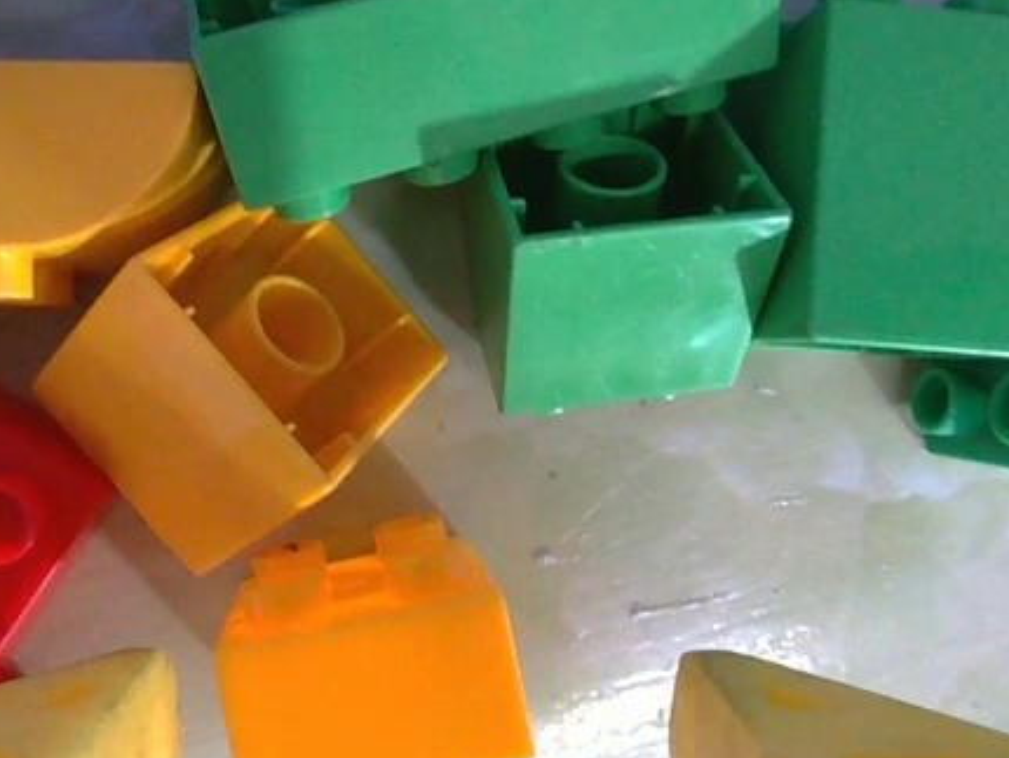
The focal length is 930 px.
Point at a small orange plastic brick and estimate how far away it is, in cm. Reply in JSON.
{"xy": [371, 691], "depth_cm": 9.7}
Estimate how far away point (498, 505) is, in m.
0.130
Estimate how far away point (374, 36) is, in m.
0.093
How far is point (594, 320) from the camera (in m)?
0.107
